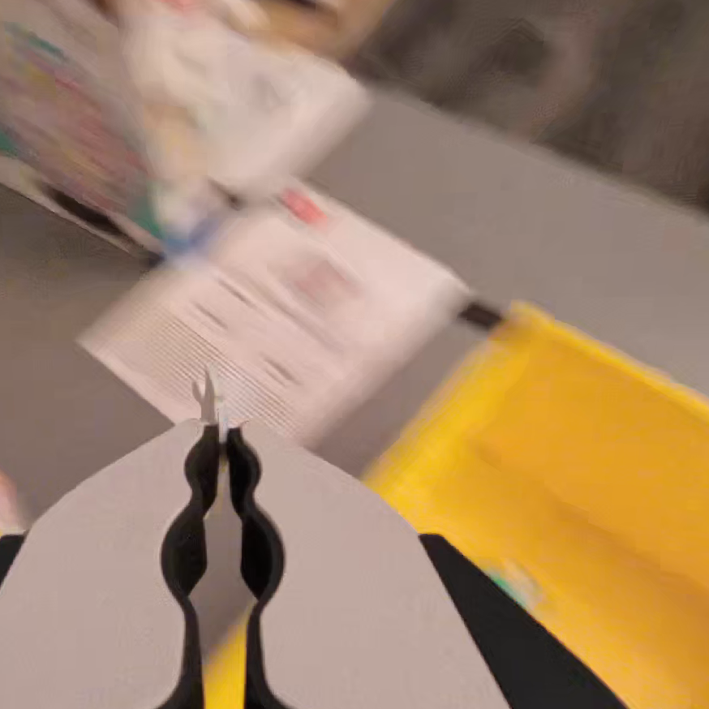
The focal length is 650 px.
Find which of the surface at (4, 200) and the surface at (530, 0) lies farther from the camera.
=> the surface at (530, 0)
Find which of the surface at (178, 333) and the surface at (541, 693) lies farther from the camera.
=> the surface at (178, 333)
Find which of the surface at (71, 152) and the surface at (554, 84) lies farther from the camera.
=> the surface at (554, 84)
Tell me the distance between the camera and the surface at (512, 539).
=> 365 mm
